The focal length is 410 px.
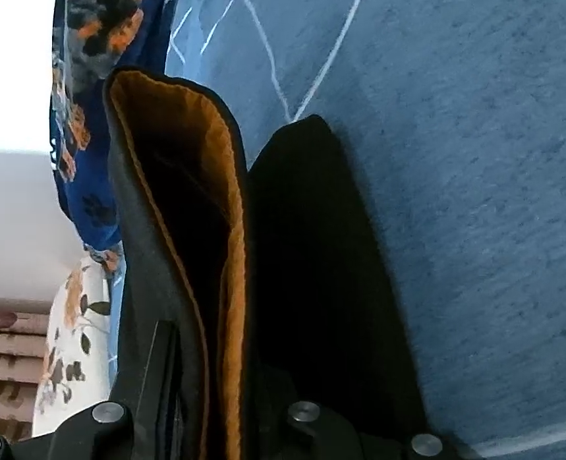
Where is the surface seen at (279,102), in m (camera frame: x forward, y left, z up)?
(0.172, 0.000, 0.055)

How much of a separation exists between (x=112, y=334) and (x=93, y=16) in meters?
0.640

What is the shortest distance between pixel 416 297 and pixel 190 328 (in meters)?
0.056

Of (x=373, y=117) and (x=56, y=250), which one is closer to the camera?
(x=373, y=117)

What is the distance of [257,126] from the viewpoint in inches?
7.56

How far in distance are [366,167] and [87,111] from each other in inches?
18.60

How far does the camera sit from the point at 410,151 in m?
0.102

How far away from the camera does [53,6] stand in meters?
0.491

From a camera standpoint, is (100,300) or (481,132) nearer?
(481,132)

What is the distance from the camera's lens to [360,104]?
12.1 cm

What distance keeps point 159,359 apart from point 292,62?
130mm

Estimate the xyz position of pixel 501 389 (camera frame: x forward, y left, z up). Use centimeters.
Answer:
(7.1, -4.7, -3.2)

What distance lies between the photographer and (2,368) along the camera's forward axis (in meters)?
1.015

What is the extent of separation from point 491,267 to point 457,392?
29 millimetres

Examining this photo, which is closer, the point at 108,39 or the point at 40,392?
the point at 108,39

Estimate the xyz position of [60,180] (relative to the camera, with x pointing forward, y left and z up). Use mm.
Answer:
(705, 432, 98)

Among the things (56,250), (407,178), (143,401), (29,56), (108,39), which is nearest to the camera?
(143,401)

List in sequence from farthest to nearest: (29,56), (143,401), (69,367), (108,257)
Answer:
1. (69,367)
2. (108,257)
3. (29,56)
4. (143,401)

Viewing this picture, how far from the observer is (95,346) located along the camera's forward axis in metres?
0.816

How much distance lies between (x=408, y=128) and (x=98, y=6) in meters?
0.429

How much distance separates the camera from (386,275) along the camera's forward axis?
0.352 feet

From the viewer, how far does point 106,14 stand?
0.383 meters

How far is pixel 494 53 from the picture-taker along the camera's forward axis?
0.075m
